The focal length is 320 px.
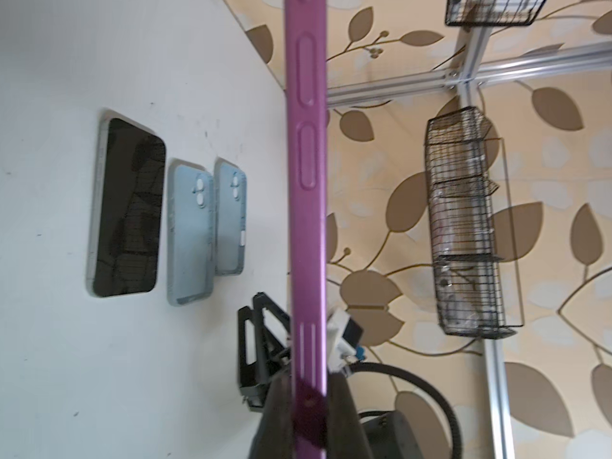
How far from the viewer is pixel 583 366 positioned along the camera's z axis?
590 mm

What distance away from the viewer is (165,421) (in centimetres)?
34.9

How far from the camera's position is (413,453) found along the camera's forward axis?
30.9 centimetres

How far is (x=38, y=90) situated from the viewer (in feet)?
0.748

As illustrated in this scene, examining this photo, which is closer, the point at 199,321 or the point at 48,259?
the point at 48,259

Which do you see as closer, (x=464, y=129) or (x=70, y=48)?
(x=70, y=48)

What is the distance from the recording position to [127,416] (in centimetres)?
30.3

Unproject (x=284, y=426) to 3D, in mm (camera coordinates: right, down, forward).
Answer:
(-5, 41, 75)

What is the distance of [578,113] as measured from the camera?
641 millimetres

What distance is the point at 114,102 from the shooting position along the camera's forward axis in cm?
29.2

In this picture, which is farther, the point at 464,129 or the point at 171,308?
the point at 464,129

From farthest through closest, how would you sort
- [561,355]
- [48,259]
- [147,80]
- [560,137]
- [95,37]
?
[560,137], [561,355], [147,80], [95,37], [48,259]

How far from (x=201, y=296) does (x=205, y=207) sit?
105 mm

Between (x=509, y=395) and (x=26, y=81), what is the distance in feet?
2.630

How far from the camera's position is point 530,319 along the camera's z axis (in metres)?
0.622

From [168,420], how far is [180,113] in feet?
1.048

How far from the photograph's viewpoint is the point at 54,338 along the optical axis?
0.240m

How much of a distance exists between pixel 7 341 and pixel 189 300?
0.594ft

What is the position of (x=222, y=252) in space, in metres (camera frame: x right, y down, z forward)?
(-0.117, 0.029, 0.454)

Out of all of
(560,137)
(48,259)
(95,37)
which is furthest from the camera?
(560,137)

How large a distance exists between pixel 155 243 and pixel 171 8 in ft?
0.852

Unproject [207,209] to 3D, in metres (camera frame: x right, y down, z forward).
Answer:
(-0.130, -0.026, 0.425)

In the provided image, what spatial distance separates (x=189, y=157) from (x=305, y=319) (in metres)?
0.371
